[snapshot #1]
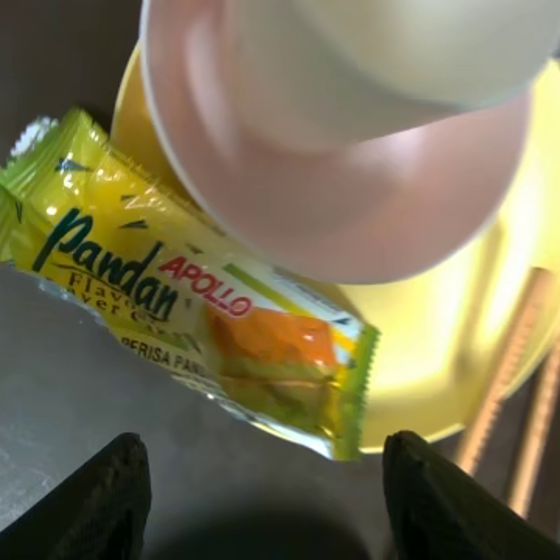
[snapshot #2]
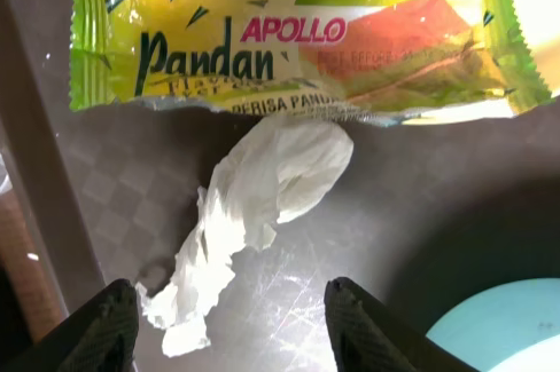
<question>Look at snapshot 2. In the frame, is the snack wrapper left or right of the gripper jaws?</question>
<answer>right</answer>
